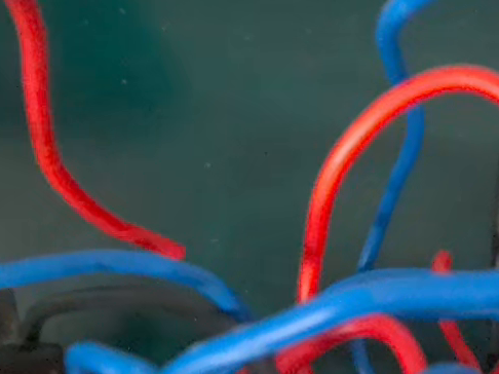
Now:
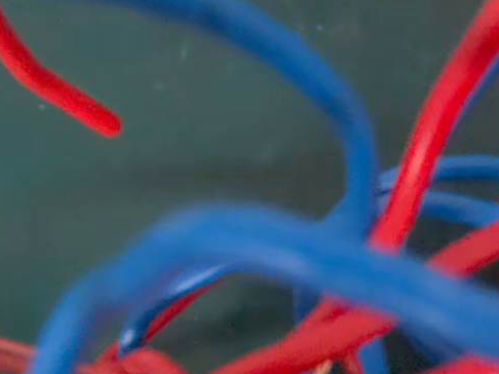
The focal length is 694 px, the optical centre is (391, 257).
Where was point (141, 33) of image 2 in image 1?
out of view
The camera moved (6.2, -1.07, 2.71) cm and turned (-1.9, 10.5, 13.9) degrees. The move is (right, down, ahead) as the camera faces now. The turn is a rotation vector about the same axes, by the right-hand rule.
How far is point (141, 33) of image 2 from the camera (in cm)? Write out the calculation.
Same point in image 1: out of view, so can't triangulate
Depth ≈ 11.7 cm
